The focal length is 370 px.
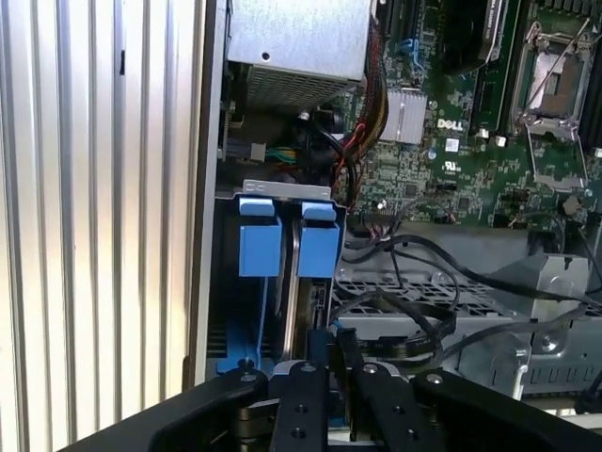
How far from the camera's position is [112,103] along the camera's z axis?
29.6 centimetres

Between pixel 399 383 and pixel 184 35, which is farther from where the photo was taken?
pixel 184 35

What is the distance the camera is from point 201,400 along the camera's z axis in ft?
0.28

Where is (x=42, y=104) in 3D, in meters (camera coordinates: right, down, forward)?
(-0.198, -0.097, 0.283)

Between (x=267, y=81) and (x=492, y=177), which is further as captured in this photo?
(x=492, y=177)

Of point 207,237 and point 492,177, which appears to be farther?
point 492,177

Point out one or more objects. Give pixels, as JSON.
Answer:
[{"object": "black disk wire", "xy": [427, 327]}]

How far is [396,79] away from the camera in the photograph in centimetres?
32.0

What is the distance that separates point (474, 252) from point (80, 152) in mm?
379

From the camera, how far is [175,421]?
0.08 meters

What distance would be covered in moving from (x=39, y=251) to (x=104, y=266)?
0.164 feet

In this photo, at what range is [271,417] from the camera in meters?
0.09

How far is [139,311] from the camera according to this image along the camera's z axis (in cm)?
33.2

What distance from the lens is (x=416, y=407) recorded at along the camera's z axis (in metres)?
0.08

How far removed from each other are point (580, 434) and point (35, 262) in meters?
0.35

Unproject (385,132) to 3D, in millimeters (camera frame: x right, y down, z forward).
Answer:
(73, -85, 322)

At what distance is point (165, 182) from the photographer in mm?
320

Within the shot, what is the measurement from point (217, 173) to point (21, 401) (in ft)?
0.97
